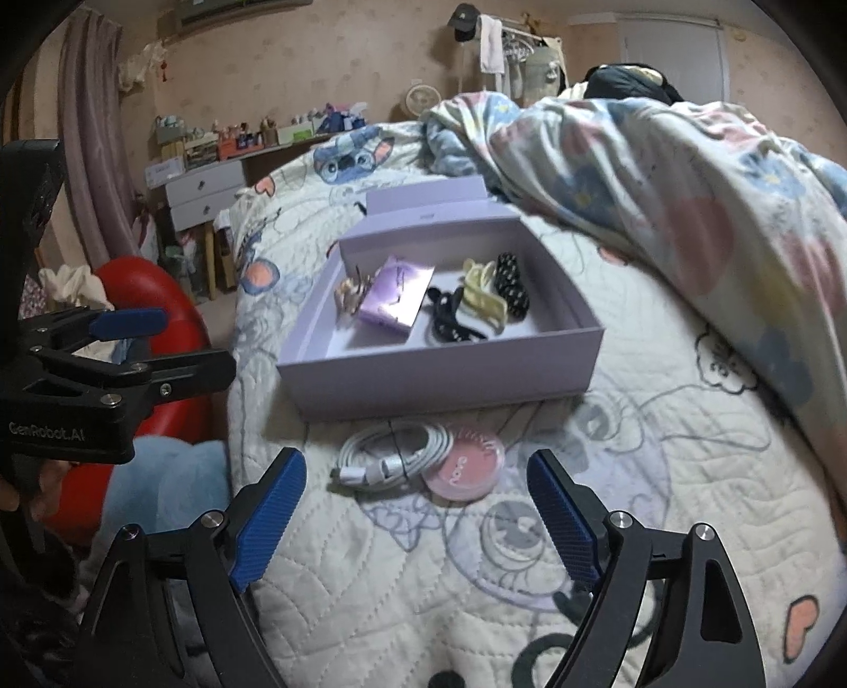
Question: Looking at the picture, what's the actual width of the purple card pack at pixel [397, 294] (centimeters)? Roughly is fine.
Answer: Probably around 5 centimeters.

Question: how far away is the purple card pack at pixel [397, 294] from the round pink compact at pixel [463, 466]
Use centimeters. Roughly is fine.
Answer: About 17 centimeters.

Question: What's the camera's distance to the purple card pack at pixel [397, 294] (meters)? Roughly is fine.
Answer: Depth: 0.30 meters.

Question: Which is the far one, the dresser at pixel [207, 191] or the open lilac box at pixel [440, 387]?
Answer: The more distant is the dresser.

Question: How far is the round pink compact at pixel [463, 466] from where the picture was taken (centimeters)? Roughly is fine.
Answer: About 20 centimeters.

